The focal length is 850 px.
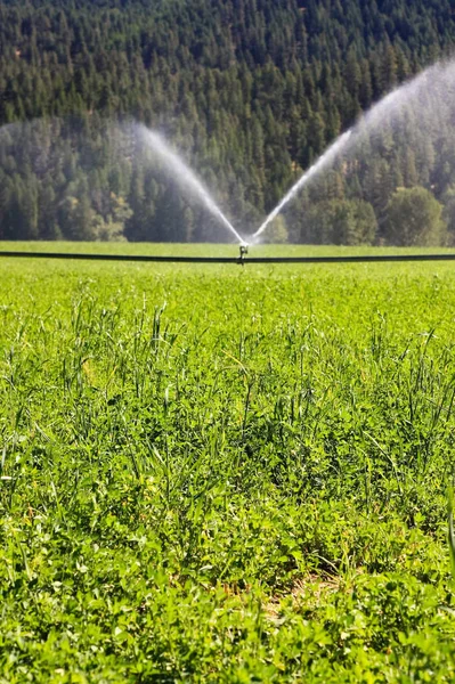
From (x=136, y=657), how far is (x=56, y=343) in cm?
496

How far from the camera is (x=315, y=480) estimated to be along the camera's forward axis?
497 centimetres

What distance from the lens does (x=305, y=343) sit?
7129 mm

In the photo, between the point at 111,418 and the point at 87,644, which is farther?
the point at 111,418

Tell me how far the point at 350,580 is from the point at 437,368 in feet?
10.4

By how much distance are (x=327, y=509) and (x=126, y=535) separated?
1121 millimetres

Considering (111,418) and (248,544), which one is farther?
(111,418)

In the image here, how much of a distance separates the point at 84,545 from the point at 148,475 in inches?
37.1

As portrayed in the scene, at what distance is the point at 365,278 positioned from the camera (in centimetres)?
2434

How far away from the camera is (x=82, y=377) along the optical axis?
6371 mm

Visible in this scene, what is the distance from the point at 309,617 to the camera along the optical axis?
3.59m

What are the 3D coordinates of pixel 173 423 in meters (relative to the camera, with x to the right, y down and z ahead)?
(-0.35, 0.53, 5.50)

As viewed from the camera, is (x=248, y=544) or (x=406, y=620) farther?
(x=248, y=544)

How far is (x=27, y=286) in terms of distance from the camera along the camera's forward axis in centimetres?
1989

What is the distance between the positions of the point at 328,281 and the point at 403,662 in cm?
2004

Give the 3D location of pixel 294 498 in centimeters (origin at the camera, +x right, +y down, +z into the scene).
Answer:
(36, 84, 458)

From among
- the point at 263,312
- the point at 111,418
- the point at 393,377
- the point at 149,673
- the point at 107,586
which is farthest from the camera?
the point at 263,312

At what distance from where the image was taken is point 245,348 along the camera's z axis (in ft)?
25.2

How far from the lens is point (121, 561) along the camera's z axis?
3705mm

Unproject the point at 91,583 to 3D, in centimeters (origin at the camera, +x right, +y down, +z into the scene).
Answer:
(-57, 102, 359)

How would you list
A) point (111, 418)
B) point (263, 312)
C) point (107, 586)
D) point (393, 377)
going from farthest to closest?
point (263, 312)
point (393, 377)
point (111, 418)
point (107, 586)

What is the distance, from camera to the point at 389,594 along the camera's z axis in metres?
3.47

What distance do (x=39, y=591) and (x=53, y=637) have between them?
537 millimetres
